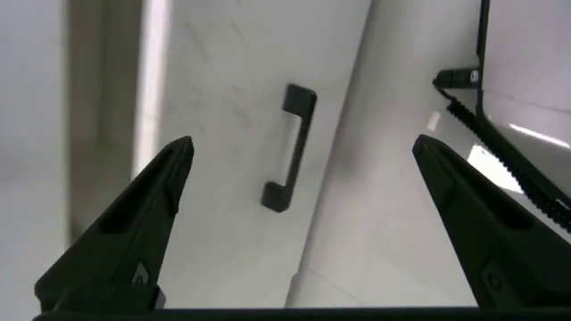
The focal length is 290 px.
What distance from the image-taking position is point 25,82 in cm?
17.2

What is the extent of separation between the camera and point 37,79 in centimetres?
17.6

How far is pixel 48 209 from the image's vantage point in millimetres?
204

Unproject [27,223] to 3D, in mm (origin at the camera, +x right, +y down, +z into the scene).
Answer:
(-175, 39, 198)

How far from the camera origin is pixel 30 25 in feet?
0.543

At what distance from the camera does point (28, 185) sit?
0.626 ft

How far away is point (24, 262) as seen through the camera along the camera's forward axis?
0.671 ft

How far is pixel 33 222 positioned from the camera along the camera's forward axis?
0.656 feet

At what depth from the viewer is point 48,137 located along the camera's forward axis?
189mm

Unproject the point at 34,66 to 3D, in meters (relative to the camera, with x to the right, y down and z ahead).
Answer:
(-0.149, -0.059, 0.173)
